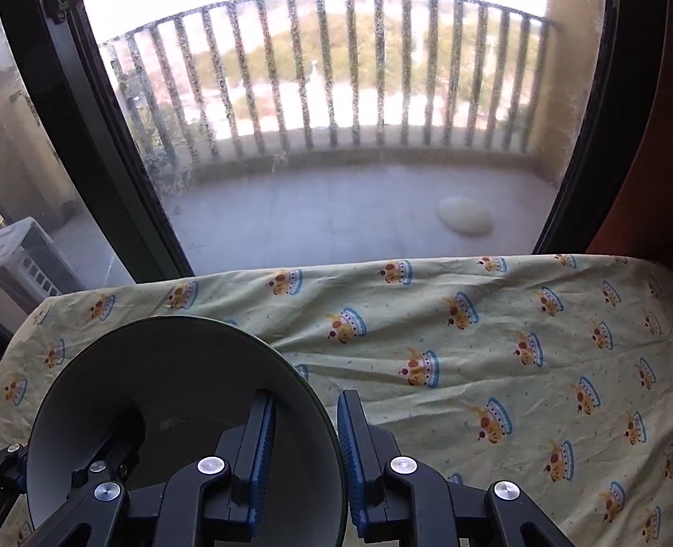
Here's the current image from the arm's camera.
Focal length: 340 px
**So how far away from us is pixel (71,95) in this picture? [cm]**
27.9 cm

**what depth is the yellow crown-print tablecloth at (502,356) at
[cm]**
29.0 cm

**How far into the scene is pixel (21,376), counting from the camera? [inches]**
10.6 in

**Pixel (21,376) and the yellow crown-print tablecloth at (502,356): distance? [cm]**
54.5 cm

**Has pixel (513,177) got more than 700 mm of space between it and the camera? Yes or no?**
no

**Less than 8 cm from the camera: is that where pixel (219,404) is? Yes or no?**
no

